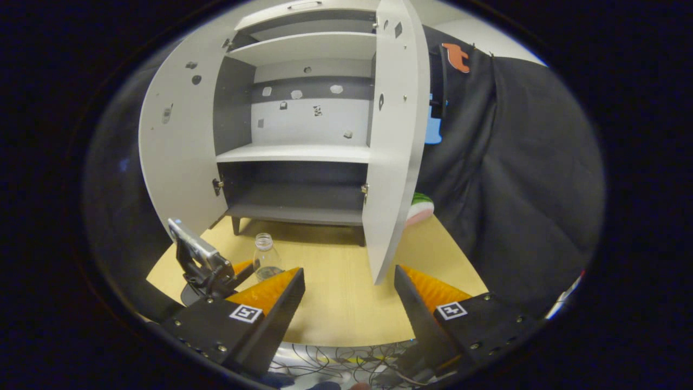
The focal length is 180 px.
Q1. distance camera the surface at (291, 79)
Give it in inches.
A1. 20.7

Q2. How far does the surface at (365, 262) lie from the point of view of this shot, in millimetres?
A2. 534

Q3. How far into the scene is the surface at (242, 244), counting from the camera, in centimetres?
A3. 57.0

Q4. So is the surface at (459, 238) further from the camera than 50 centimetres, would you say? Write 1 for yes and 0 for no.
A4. 1

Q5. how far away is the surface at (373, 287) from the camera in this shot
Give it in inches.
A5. 17.2

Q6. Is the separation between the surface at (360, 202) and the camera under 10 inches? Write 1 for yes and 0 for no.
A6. 0

